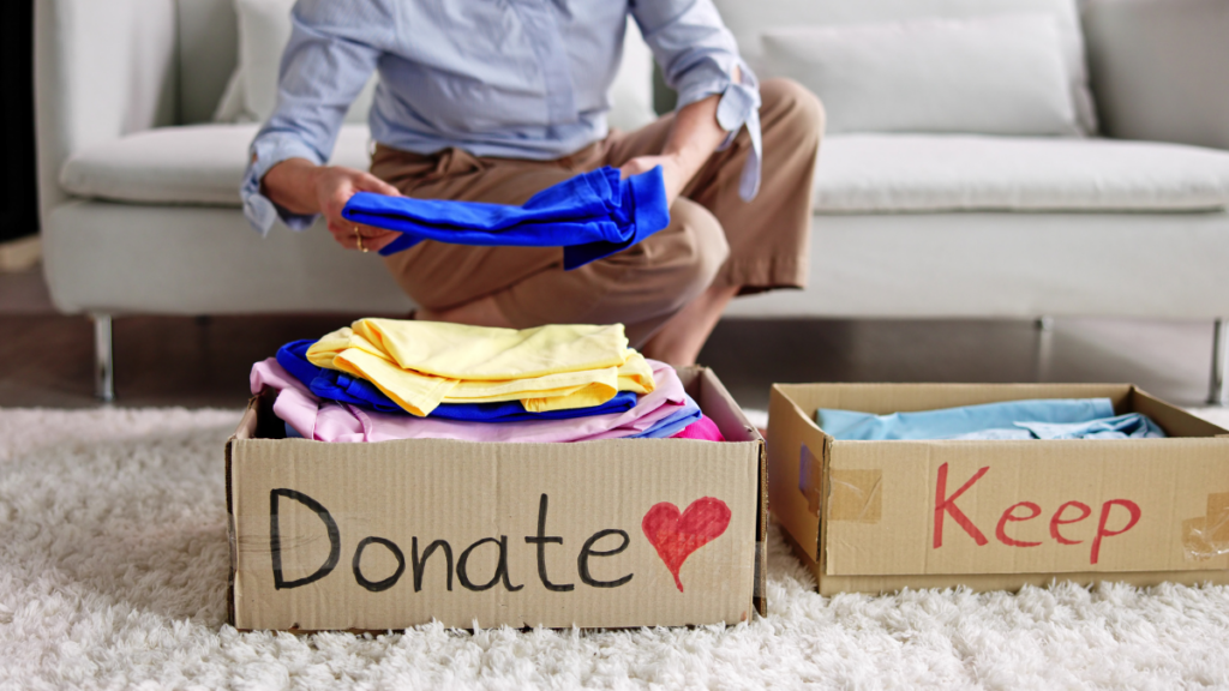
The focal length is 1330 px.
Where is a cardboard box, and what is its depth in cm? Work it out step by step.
Position in the image: (496, 530)
Endpoints: (231, 534), (765, 523)
Size in the image = sqrt((765 - 231)^2 + (534 - 523)^2) = 534 px
Real size ≈ 39.3 cm
Depth = focal length * real size / size in the image = 1330 * 39.3 / 534 = 97.9 cm
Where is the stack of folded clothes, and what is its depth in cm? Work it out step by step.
Position in the image: (475, 385)
Endpoints: (251, 378), (715, 426)
Size in the image = sqrt((715 - 251)^2 + (426 - 378)^2) = 466 px
Real size ≈ 36.1 cm
Depth = focal length * real size / size in the image = 1330 * 36.1 / 466 = 103.0 cm
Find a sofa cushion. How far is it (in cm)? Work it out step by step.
Position in the image: (933, 74)
Endpoints: (766, 64), (1068, 86)
Size in the image = sqrt((1068 - 766)^2 + (86 - 64)^2) = 303 px
Real size ≈ 47.5 cm
Depth = focal length * real size / size in the image = 1330 * 47.5 / 303 = 208.5 cm
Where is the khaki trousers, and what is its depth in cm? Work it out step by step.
Position in the image: (636, 268)
Endpoints: (387, 257), (810, 202)
Size in the image = sqrt((810 - 387)^2 + (257 - 202)^2) = 427 px
Real size ≈ 45.7 cm
Depth = focal length * real size / size in the image = 1330 * 45.7 / 427 = 142.3 cm
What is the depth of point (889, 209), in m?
1.689
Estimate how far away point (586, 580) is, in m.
0.988
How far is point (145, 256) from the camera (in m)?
1.693
